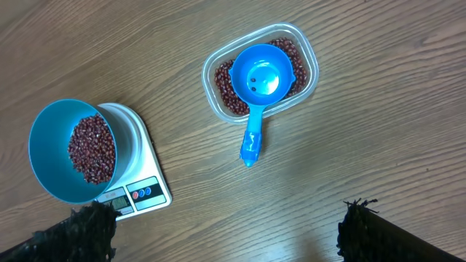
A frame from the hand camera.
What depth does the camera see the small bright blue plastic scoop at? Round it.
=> 37 centimetres
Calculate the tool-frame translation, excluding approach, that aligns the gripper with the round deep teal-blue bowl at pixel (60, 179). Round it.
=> Left 30 centimetres, then down 18 centimetres
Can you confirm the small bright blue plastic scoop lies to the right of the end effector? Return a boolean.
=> True
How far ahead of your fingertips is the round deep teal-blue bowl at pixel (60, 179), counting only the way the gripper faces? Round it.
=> 26 centimetres
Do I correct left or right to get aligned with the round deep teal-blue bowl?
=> Left
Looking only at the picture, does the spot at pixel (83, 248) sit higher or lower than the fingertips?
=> Lower
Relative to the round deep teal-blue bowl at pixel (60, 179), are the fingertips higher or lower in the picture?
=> Lower
